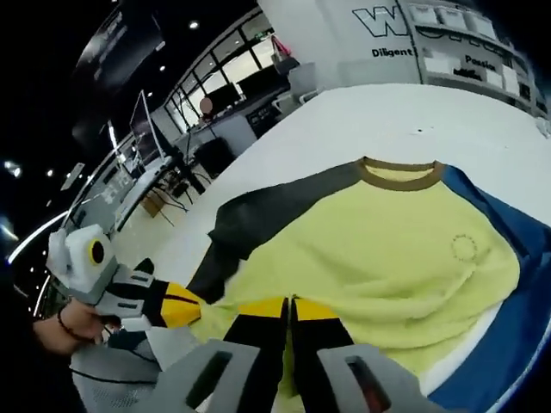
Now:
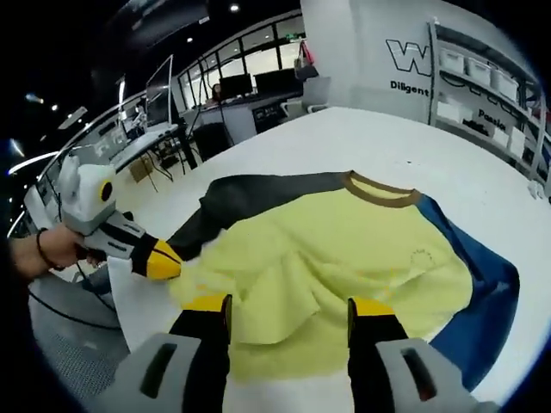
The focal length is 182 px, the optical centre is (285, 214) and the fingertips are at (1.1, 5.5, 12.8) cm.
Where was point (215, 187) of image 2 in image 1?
[223, 213]
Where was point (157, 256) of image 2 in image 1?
[170, 303]
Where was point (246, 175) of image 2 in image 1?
[253, 192]
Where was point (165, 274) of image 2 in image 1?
[186, 319]
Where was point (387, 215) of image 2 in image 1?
[415, 201]
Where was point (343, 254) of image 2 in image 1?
[379, 262]
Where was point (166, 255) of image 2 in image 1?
[180, 298]
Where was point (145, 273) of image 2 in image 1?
[164, 324]
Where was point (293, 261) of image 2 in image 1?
[325, 283]
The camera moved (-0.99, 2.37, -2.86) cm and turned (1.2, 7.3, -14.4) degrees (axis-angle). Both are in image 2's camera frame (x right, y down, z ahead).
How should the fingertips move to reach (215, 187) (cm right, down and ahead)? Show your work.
In image 1: (223, 213)
Lens distortion: too large to triangulate
Depth ≈ 29.6 cm
Right of the camera ≈ -12.0 cm
Down from the camera ≈ -4.8 cm
Offset = (right, down, depth) - fingertips = (-12.0, -4.8, 29.6) - (1.1, 5.5, 12.8) = (-13.1, -10.3, 16.8) cm
Would the fingertips close on that exact spot? no
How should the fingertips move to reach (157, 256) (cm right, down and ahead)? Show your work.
In image 1: (170, 303)
Lens distortion: too large to triangulate
Depth ≈ 16.1 cm
Right of the camera ≈ -14.2 cm
Down from the camera ≈ 4.7 cm
Offset = (right, down, depth) - fingertips = (-14.2, 4.7, 16.1) - (1.1, 5.5, 12.8) = (-15.3, -0.8, 3.3) cm
Would the fingertips close on that exact spot? no
